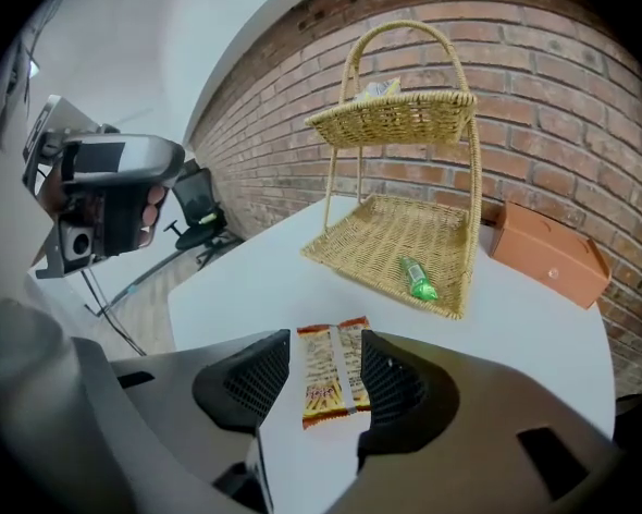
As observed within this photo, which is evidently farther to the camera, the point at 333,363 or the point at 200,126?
the point at 200,126

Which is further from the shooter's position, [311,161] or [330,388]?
[311,161]

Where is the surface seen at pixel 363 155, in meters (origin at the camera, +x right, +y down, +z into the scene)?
(0.128, -0.303, 0.433)

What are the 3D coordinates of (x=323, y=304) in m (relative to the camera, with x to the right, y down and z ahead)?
(0.004, 0.068, 0.230)

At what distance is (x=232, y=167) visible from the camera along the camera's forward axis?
107.3cm

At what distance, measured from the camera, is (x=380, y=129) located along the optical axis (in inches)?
4.68

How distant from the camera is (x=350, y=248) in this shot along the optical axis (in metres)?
0.285

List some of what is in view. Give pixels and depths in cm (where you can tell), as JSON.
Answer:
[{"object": "orange box", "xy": [548, 255]}, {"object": "two-tier wicker basket", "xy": [400, 231], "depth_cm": 30.0}, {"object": "small green tube", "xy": [419, 280], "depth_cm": 15.7}, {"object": "orange-and-white snack packet", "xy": [330, 372], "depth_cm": 12.8}]

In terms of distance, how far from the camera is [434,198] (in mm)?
368

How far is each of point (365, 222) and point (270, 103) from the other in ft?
2.212

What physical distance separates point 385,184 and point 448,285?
0.368 metres

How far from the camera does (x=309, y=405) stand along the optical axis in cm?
11.6

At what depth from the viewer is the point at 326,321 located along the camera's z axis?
0.681 ft

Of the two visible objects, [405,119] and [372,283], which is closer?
[405,119]

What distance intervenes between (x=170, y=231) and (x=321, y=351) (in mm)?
2796

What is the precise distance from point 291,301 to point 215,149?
157.7 cm

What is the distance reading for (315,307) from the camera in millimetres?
228

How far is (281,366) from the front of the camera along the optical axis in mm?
90
